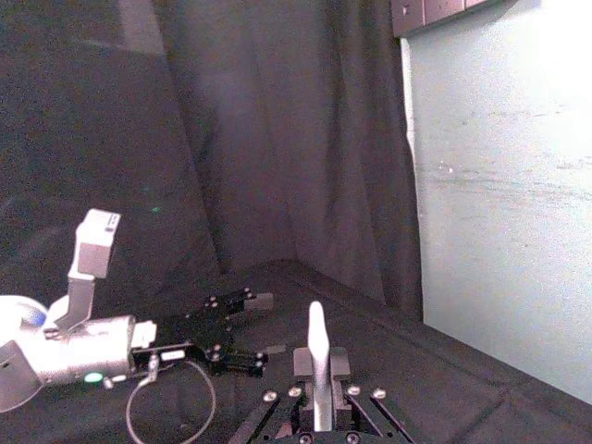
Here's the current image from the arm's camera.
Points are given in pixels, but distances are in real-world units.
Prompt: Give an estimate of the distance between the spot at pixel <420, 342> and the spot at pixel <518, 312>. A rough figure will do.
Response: About 14 inches.

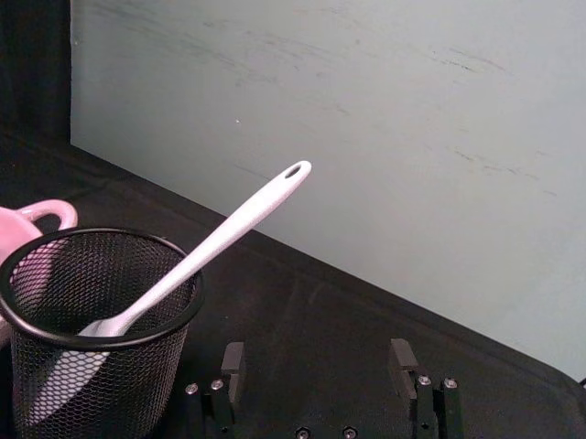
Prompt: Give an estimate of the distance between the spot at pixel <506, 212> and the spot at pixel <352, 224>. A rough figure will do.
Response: About 11 inches.

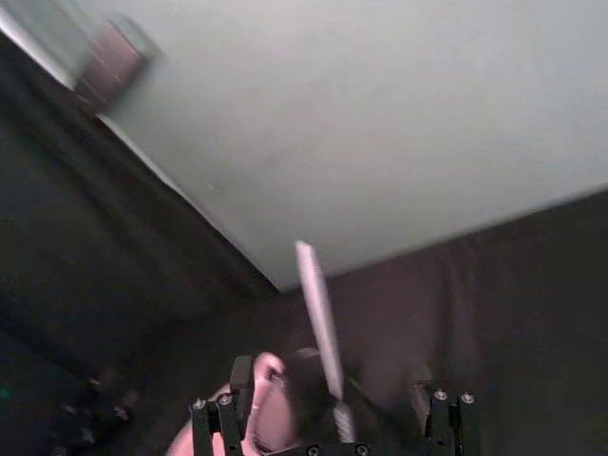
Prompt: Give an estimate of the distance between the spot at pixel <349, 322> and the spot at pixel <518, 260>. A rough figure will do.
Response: About 8 inches.

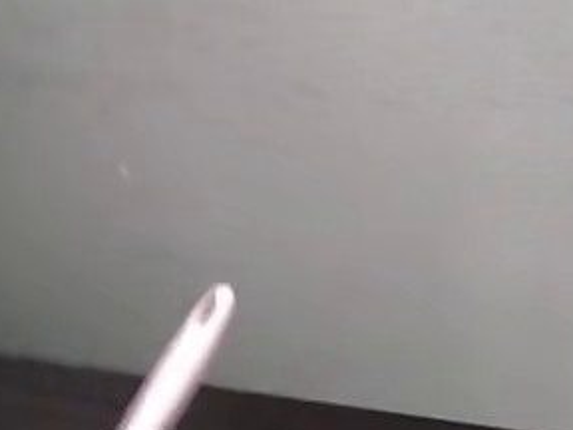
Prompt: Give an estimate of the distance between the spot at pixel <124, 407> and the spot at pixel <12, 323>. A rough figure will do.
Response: About 19 inches.

